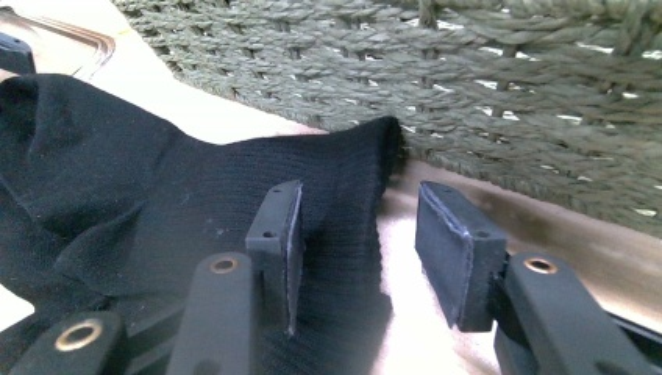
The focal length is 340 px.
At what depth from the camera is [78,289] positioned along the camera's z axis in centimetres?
12.8

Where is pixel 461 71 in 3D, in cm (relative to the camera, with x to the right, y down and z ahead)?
(3.5, -3.1, 8.9)

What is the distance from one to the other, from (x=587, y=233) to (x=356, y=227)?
74 mm

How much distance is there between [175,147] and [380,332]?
137 mm

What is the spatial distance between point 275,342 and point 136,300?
0.190 feet

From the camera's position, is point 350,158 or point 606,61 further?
point 350,158

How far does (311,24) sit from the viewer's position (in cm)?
10.6

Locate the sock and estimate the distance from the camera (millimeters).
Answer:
(155,188), 163 millimeters

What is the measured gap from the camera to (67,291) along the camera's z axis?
12.9cm

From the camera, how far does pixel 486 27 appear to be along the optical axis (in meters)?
0.076

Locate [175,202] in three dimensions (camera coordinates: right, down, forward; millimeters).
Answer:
(-69, 7, 151)

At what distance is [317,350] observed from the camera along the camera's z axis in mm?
87

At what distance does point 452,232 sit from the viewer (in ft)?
0.248

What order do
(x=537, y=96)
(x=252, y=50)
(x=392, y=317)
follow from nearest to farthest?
(x=537, y=96) → (x=392, y=317) → (x=252, y=50)

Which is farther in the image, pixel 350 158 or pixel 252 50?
pixel 252 50

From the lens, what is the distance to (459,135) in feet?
0.361

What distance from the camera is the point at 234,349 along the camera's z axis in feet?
0.161

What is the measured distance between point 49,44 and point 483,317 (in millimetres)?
397
